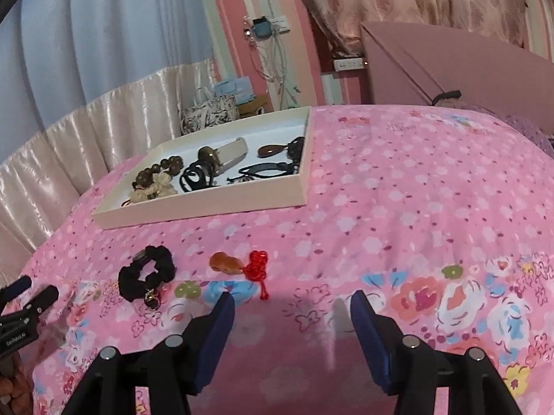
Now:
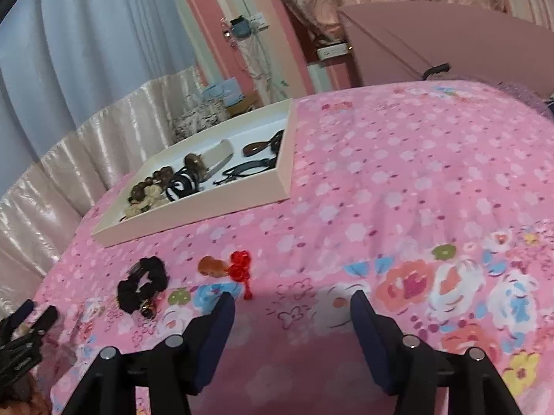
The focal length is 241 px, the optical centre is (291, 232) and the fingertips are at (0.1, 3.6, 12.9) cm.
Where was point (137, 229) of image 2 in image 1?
[141, 215]
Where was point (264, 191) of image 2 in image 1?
[282, 194]
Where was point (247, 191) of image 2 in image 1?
[264, 192]
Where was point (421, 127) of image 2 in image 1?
[435, 153]
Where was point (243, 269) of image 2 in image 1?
[260, 269]
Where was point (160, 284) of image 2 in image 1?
[167, 275]
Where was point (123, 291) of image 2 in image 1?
[124, 277]
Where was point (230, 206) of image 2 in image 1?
[245, 205]
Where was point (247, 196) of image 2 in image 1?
[263, 197]
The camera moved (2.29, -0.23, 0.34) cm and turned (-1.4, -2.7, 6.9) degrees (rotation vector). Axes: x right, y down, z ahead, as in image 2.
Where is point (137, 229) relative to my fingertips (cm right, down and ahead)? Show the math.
In image 1: (141, 215)
Lens distortion: too large to triangulate
Depth ~ 26.4 cm
Right of the camera ~ -19.8 cm
Down from the camera ~ -0.3 cm
Offset = (right, down, depth) - fingertips = (-19.8, -0.3, 26.4) - (0.1, 3.6, 12.9) = (-19.9, -3.9, 13.5) cm
Would the fingertips close on that exact spot? no
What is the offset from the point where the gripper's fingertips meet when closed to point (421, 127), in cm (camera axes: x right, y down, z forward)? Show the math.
In image 1: (435, 153)
Lens distortion: too large to triangulate
Depth ~ 22.5 cm
Right of the camera ~ 14.8 cm
Down from the camera ~ -11.9 cm
Offset = (right, down, depth) - fingertips = (14.8, -11.9, 22.5) - (0.1, 3.6, 12.9) = (14.7, -15.5, 9.6) cm
Would the fingertips close on that exact spot? no
